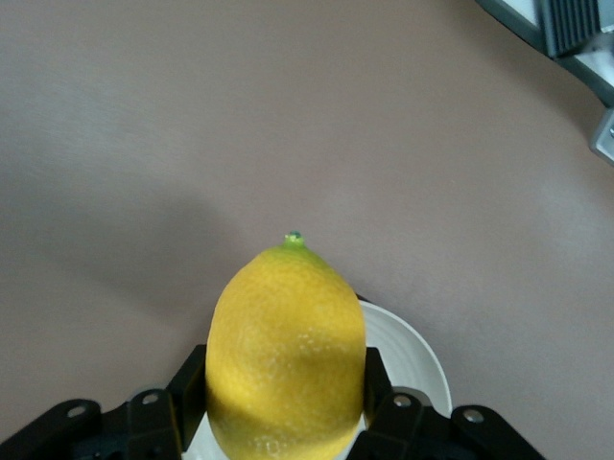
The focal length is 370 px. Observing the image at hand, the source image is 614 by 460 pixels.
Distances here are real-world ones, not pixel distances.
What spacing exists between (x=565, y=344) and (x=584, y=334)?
0.066ft

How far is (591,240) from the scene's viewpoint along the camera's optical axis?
317 millimetres

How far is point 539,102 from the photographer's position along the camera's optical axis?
0.988 feet

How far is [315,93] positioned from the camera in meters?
0.269

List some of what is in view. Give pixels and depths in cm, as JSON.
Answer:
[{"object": "lemon", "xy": [287, 352], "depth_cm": 11.8}]

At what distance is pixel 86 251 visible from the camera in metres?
0.248

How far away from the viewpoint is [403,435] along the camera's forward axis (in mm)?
94

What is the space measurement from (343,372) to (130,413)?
0.215 feet

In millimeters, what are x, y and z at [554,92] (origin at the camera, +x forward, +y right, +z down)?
(303, 201, -117)

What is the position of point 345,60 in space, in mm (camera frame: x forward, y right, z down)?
(271, 26, -127)

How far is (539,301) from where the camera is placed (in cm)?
31.1

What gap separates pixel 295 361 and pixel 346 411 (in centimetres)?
2.6

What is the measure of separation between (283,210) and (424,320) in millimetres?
141

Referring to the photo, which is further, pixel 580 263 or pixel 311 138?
pixel 580 263

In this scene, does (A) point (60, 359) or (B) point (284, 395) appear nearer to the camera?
(B) point (284, 395)

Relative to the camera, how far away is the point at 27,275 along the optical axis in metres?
0.242

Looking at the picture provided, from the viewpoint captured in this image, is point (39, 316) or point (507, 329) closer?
point (39, 316)

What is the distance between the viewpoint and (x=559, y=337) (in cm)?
31.7
